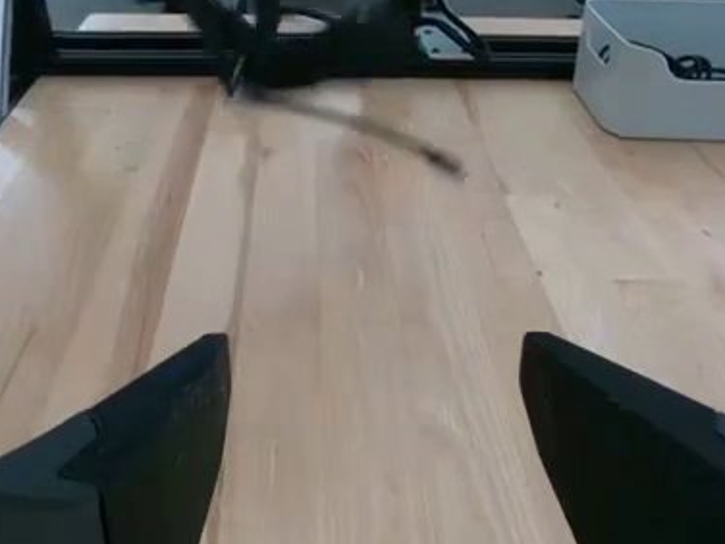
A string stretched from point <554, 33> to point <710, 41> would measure 16 cm.
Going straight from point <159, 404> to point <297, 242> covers 34 cm.
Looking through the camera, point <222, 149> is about 49 cm away.
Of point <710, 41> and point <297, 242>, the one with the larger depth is point <710, 41>.
